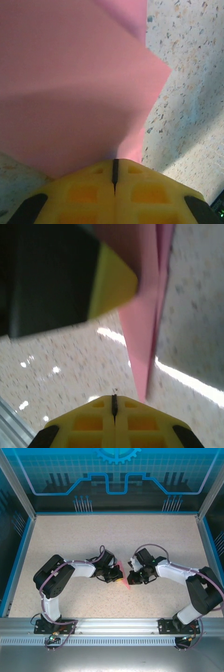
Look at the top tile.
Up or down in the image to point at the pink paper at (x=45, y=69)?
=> I'd say up.
